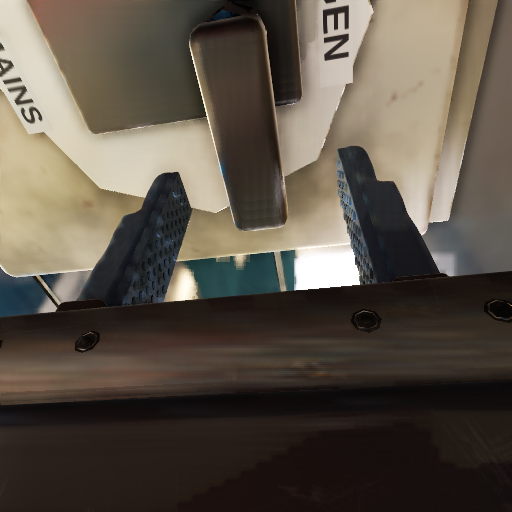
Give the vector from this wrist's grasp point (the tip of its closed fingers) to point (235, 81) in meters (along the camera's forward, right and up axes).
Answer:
(-0.024, -0.009, 0.030)

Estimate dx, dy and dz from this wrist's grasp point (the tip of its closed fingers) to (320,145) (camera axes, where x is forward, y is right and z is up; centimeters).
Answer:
(2.9, 3.1, 2.4)

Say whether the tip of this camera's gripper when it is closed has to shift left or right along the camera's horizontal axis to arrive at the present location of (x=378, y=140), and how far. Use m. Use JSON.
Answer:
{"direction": "right", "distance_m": 0.059}

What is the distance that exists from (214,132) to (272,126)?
22 millimetres

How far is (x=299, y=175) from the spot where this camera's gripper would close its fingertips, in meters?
0.050

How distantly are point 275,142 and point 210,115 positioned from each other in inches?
1.06

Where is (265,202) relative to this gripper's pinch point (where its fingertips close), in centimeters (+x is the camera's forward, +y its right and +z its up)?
(0.8, 0.3, -0.8)

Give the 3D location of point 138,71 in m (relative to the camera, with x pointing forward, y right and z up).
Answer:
(0.155, -0.051, 0.080)

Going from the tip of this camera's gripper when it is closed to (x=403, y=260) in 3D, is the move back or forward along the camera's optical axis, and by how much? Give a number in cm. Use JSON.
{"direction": "back", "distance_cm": 6.4}

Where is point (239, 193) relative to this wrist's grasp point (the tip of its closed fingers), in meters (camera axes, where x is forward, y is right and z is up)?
(0.005, -0.009, -0.004)

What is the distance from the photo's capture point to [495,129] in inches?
7.98

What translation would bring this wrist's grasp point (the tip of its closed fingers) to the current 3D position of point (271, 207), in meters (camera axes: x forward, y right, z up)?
(0.009, 0.005, -0.010)

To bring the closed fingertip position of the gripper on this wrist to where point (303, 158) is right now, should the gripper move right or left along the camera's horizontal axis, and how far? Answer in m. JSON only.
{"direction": "right", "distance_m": 0.023}

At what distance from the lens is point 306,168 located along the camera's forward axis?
0.190 m

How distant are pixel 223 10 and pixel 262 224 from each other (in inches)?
3.24

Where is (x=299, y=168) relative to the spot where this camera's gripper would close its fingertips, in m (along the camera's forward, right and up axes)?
(0.038, 0.021, 0.015)

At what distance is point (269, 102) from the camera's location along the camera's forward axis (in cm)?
13.1

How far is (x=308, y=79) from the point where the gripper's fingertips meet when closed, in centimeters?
5.3

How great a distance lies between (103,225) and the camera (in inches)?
8.71

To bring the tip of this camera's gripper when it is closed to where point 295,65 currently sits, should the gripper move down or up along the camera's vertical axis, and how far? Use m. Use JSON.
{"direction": "up", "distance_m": 0.049}
